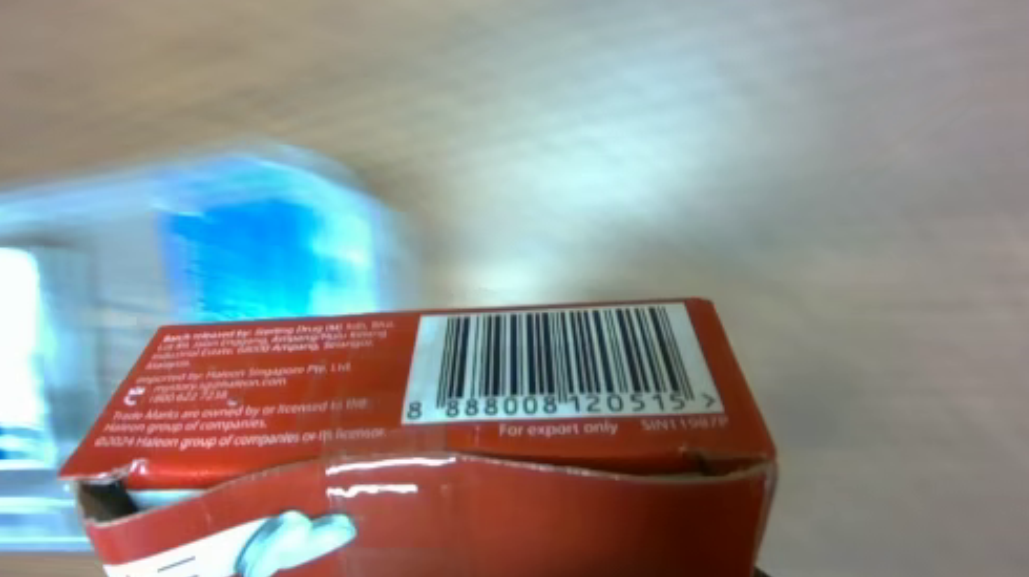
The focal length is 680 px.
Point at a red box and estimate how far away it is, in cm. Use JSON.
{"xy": [463, 523], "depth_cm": 6.1}
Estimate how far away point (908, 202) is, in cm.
25.4
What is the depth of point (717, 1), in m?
0.263
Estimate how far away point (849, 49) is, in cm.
25.3
